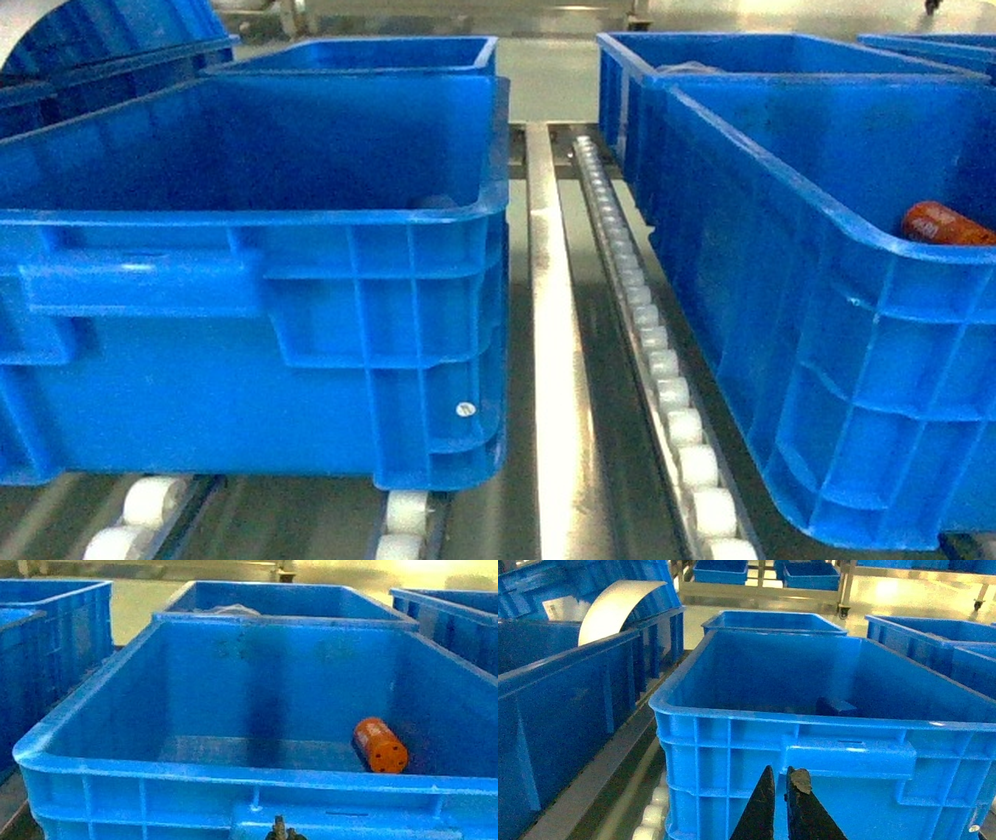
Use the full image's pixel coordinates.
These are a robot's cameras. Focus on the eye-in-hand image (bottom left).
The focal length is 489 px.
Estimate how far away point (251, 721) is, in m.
0.643
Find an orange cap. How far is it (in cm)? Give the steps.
Pixel: (382, 745)
Opposite edges: (364, 761), (394, 734)
Size in pixels = √((394 − 364)² + (761 − 734)²) = 40 px
True size ≈ 4.6 cm
Distance from the camera = focal length × true size / size in pixels = 489 × 4.6 / 40 = 56.2 cm
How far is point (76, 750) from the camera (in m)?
0.293
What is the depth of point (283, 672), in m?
0.620
